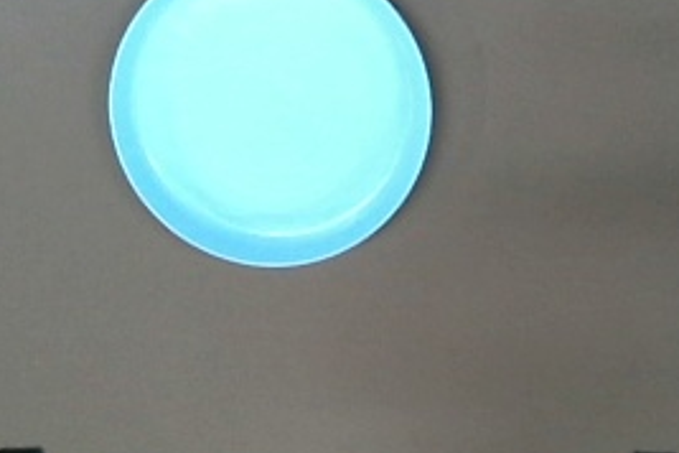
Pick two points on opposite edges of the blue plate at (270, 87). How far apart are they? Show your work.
Physical span: about 18.7 cm
Opposite edges: (110, 108), (431, 108)
Apparent span = 431 - 110 = 321 px
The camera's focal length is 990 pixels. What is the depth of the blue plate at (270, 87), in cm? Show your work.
Distance = focal length * physical span / apparent span = 990 * 18.7 / 321 = 57.7 cm
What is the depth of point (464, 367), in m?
0.617
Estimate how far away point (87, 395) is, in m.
0.629
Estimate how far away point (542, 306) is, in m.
0.607
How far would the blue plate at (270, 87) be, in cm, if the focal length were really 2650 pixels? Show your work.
Distance = focal length * physical span / apparent span = 2650 * 18.7 / 321 = 154.4 cm
